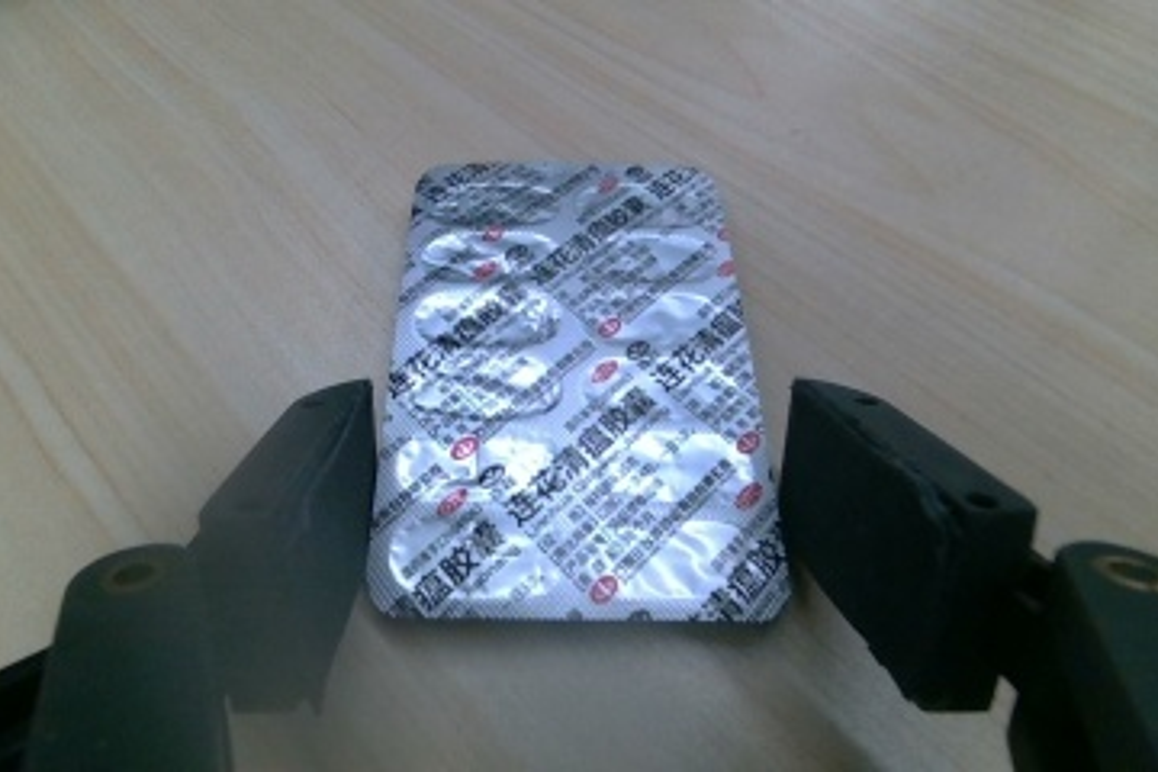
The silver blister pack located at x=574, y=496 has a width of 5.0 centimetres.
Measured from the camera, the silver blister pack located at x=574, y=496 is 8.8 centimetres away.
